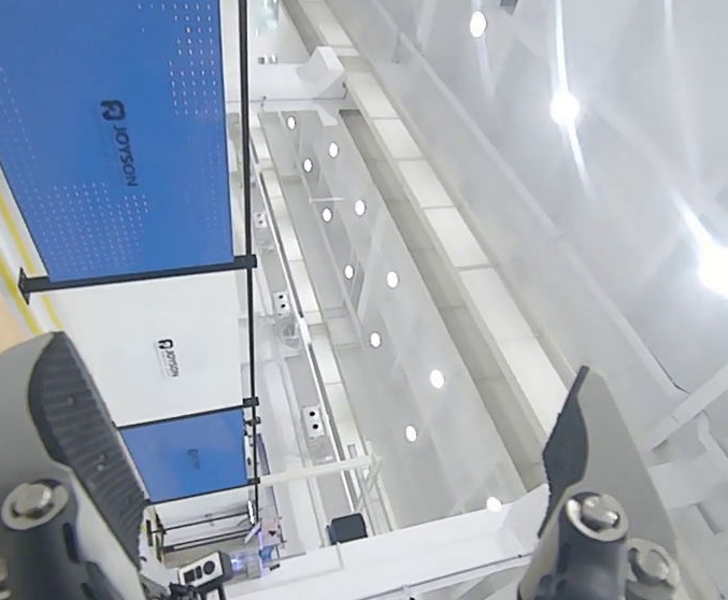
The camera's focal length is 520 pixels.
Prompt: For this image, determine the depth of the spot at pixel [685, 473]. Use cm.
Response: 469.0 centimeters

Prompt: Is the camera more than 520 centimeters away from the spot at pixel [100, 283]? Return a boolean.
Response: False

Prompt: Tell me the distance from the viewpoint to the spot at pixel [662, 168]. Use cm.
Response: 462.6 centimeters

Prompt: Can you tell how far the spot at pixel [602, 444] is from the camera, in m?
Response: 0.098 meters

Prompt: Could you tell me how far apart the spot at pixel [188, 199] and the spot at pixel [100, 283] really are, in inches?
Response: 27.8 inches

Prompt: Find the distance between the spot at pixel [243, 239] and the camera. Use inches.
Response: 105.8 inches

